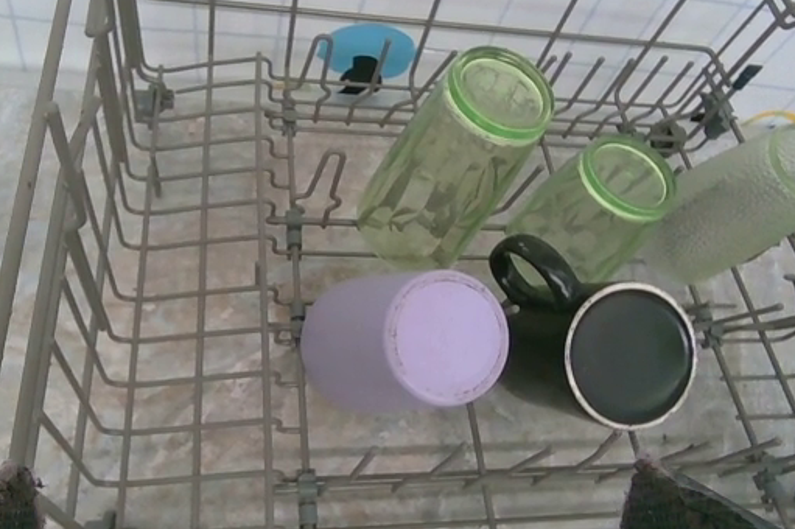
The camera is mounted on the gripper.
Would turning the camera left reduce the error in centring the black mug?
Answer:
no
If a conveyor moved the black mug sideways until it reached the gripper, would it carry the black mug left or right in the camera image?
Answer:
left
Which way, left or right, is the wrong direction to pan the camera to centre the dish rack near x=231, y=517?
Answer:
right
